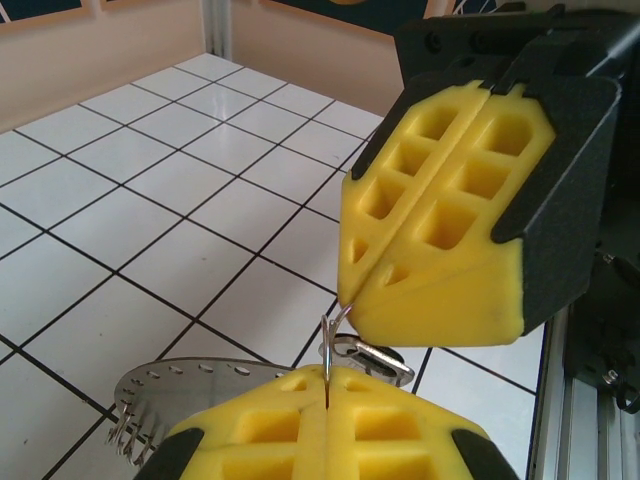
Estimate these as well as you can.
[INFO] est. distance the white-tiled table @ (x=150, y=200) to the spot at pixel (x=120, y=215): 4.0 cm.
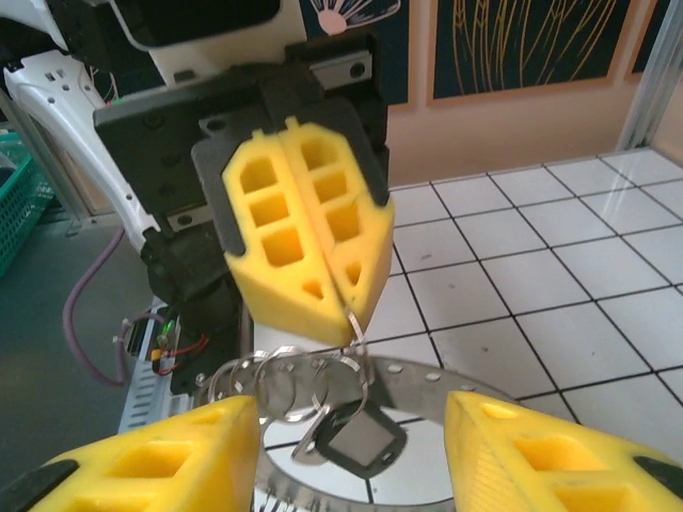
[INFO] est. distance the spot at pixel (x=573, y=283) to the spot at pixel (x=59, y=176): 76.6 cm.
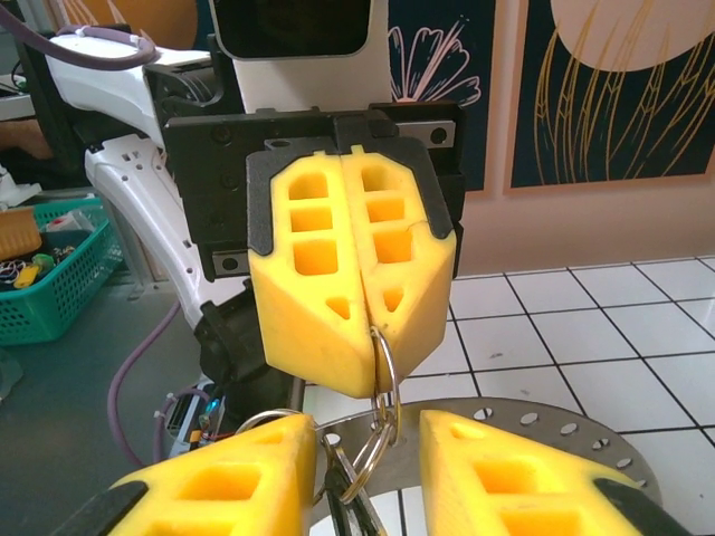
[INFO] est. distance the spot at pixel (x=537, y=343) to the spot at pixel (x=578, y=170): 31.0 cm.
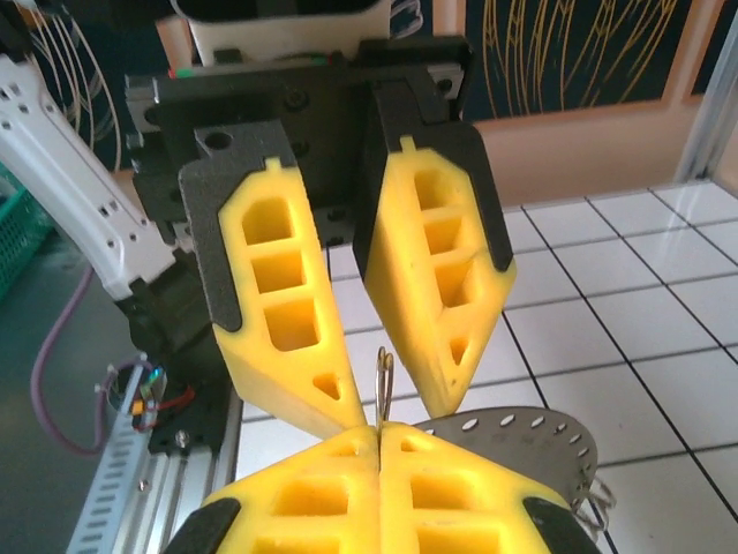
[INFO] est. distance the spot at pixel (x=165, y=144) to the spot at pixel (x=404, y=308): 7.4 cm.
